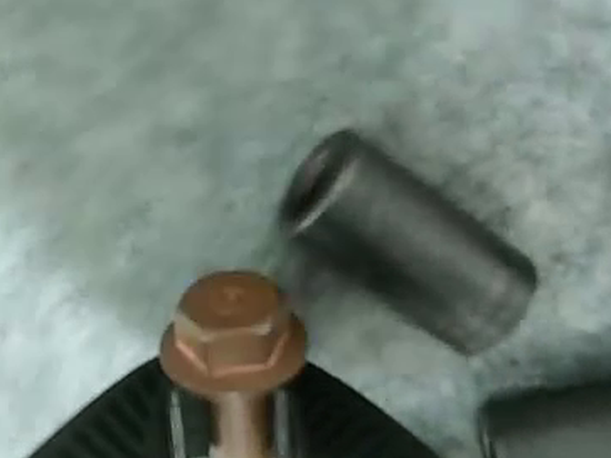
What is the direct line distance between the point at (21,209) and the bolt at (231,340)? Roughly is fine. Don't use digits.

four centimetres

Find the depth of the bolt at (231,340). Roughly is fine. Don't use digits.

ten centimetres

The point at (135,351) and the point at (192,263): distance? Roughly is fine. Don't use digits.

two centimetres

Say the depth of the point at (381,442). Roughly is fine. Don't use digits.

ten centimetres

